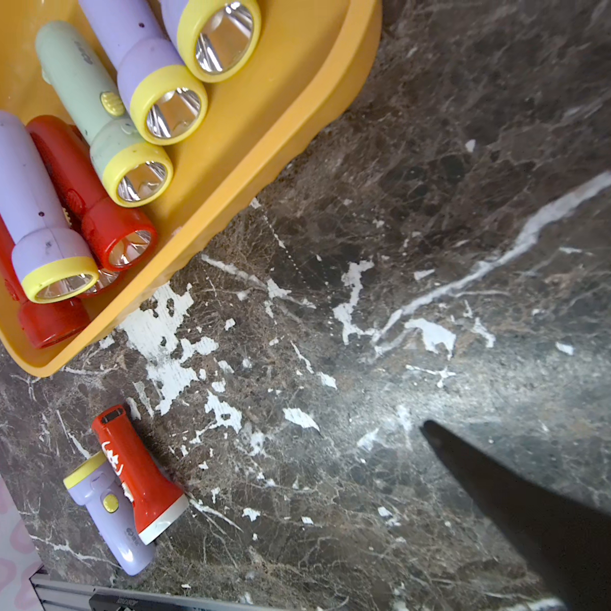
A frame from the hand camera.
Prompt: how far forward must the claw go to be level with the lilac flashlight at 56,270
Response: ~130 millimeters

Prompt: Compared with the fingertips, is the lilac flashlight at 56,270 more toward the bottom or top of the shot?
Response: top

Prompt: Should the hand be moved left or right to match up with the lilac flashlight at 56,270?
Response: left

